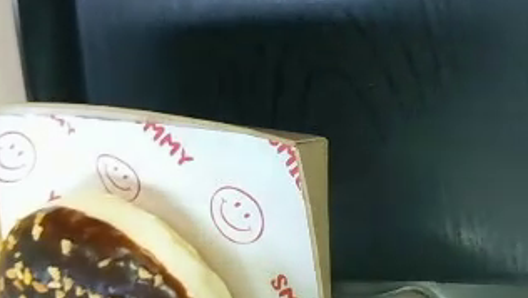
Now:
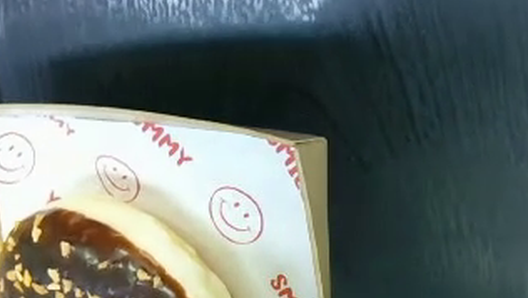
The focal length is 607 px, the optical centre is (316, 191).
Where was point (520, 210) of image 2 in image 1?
[517, 122]
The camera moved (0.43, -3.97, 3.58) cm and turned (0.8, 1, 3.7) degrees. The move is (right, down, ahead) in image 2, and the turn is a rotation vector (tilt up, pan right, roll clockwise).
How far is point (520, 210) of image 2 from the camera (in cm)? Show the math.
Same point in image 1: (517, 122)
Lens distortion: too large to triangulate
Estimated depth ≈ 22.2 cm
